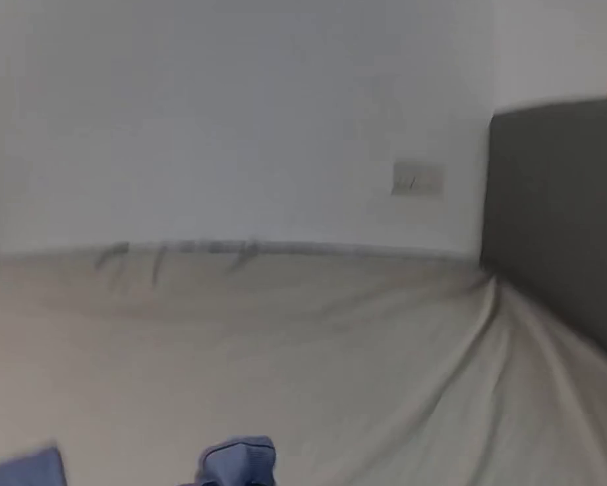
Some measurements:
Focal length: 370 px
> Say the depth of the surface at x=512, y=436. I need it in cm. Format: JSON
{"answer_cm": 39.7}
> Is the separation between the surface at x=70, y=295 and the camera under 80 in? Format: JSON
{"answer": true}
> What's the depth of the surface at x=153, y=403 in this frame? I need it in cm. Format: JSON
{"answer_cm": 43.8}
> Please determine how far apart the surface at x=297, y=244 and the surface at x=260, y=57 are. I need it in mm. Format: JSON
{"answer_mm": 643}
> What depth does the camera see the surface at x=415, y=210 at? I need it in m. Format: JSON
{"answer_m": 1.254}
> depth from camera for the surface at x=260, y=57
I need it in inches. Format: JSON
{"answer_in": 45.4}
